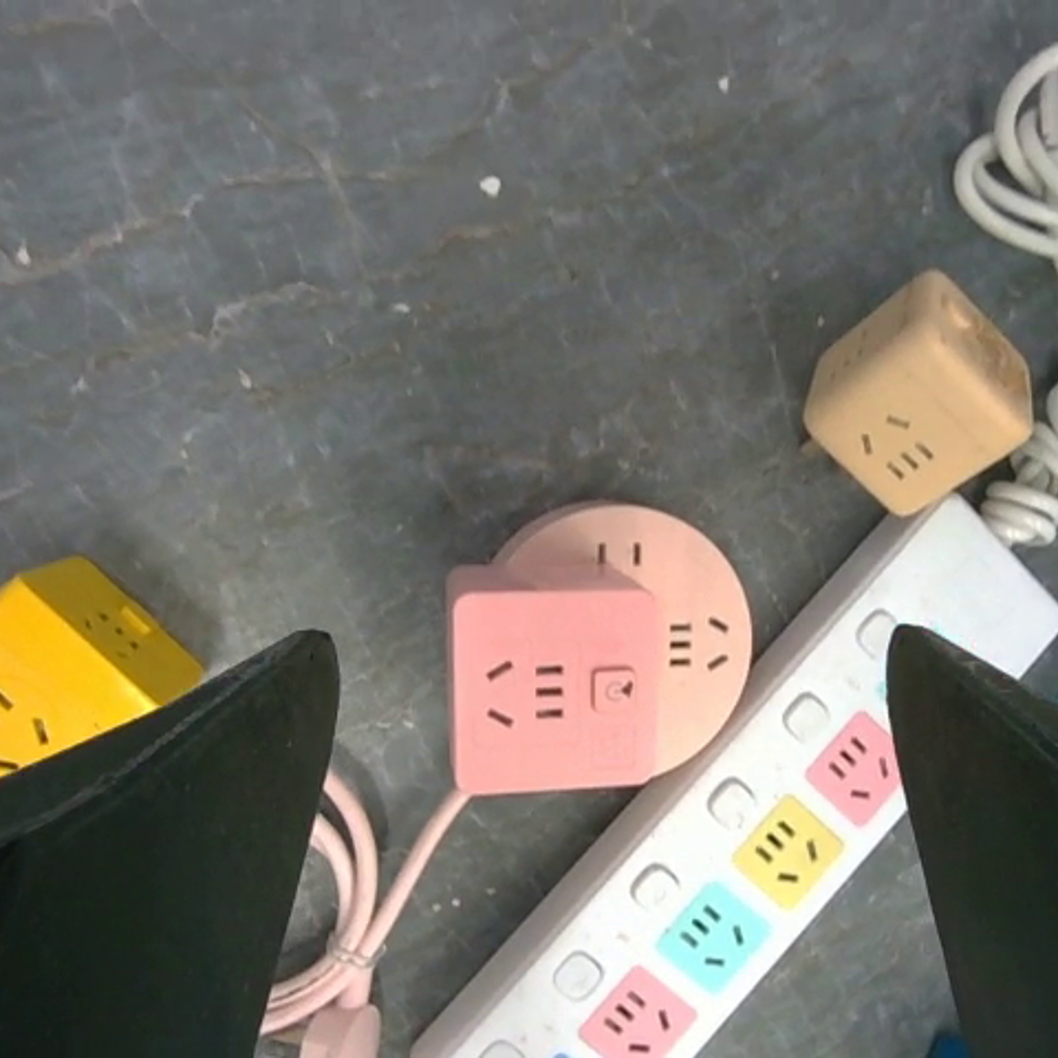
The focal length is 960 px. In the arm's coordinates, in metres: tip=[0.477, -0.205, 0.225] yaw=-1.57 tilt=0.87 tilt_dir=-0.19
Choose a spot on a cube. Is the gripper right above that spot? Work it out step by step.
Cube: pixel (549, 677)
Where the gripper would land: (515, 578)
Gap right in the picture ≈ 0.008 m
Gap up in the picture ≈ -0.028 m
Picture right, in the arm's axes = (cos(yaw), sin(yaw)) = (cos(-1.57), sin(-1.57)) = (0.001, -1.000)
Picture up, in the arm's axes = (-sin(yaw), cos(yaw)) = (1.000, 0.001)
Move = gap right · picture right + gap up · picture up = 0.008 · (0.001, -1.000) + (-0.028) · (1.000, 0.001) = (-0.028, -0.008) m
Goal = tip + move = (0.477, -0.205) + (-0.028, -0.008) = (0.449, -0.213) m
Length of the move = √((-0.028)² + (-0.008)²) = 0.029 m
Lined up (within 0.02 m)? 0.029 ≥ 0.02, so no
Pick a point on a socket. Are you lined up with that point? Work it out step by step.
Socket: pixel (704, 600)
Where the gripper would land: (515, 578)
Gap right in the picture ≈ 0.073 m
Gap up in the picture ≈ -0.014 m
Picture right, in the arm's axes = (cos(yaw), sin(yaw)) = (cos(-1.57), sin(-1.57)) = (0.001, -1.000)
Picture up, in the arm's axes = (-sin(yaw), cos(yaw)) = (1.000, 0.001)
Move = gap right · picture right + gap up · picture up = 0.073 · (0.001, -1.000) + (-0.014) · (1.000, 0.001) = (-0.014, -0.073) m
Goal = tip + move = (0.477, -0.205) + (-0.014, -0.073) = (0.463, -0.278) m
Length of the move = √((-0.014)² + (-0.073)²) = 0.074 m
Lined up (within 0.02 m)? 0.074 ≥ 0.02, so no
